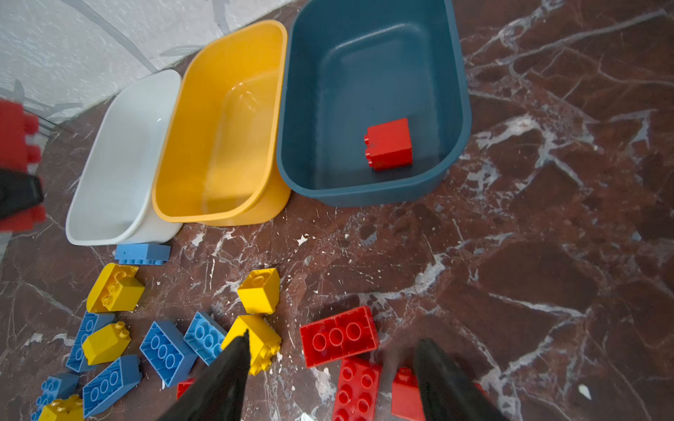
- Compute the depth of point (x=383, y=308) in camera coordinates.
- About 21.9 centimeters.
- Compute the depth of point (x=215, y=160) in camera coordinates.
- About 34.5 centimeters.
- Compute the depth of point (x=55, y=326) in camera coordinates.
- About 36.1 centimeters.
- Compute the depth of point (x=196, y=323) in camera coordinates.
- About 27.0 centimeters.
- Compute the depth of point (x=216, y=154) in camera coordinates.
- About 34.7 centimeters.
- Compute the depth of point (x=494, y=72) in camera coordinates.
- About 25.2 centimeters.
